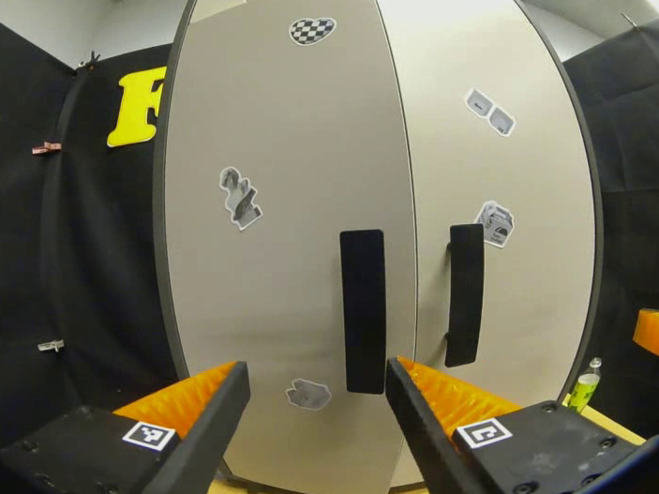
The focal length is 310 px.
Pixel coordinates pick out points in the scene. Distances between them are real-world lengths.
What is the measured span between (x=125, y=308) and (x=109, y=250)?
0.205 metres

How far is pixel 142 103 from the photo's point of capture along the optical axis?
0.701 meters

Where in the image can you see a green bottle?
(585,385)

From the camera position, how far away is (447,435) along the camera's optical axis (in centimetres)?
7.3

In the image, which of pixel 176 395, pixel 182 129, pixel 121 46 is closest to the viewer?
pixel 176 395

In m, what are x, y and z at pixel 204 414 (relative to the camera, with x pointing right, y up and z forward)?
(-0.045, -0.072, 0.088)

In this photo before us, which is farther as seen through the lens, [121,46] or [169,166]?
[121,46]

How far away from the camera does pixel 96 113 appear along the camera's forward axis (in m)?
0.666

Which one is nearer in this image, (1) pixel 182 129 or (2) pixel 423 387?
(2) pixel 423 387

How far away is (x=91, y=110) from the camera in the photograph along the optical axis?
659 millimetres

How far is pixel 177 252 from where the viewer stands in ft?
0.872

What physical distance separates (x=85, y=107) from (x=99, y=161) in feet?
0.869

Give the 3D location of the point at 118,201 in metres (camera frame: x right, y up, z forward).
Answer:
(-0.622, 0.141, 0.716)

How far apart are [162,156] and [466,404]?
0.341 meters

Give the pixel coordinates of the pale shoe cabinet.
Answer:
(541, 162)

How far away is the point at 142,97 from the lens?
69.9 centimetres

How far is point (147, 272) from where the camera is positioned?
750mm

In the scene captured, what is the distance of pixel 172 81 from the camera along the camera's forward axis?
0.875 feet

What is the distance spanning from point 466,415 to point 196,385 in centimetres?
11.0
